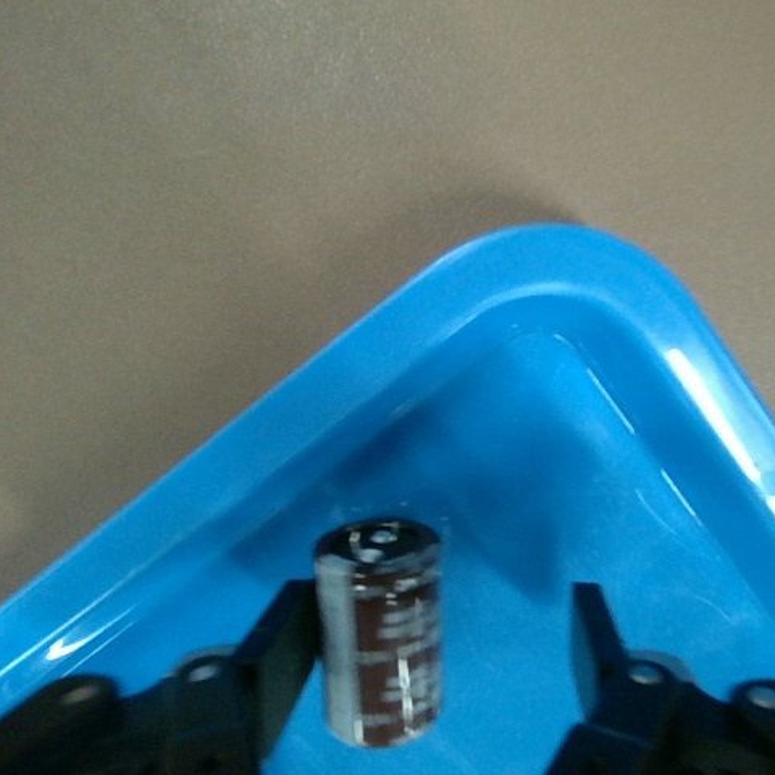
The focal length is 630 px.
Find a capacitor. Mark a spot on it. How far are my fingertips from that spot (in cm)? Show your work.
Where the fingertips would meet: pixel (442, 631), depth ~ 16.4 cm
Capacitor: pixel (377, 565), depth ~ 13.4 cm
Forward = object depth - fingertip depth = 13.4 - 16.4 = -3.0 cm
Right of the fingertips ~ -1.2 cm
Down from the fingertips ~ -2.6 cm
Total distance = sqrt(forward**2 + right**2 + down**2) = sqrt((-3.0)**2 + (-1.2)**2 + (-2.6)**2) = 4.1 cm
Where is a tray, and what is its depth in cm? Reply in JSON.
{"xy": [543, 402], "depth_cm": 15.5}
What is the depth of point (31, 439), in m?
0.160
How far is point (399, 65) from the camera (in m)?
0.141
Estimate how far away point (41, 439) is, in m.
0.160
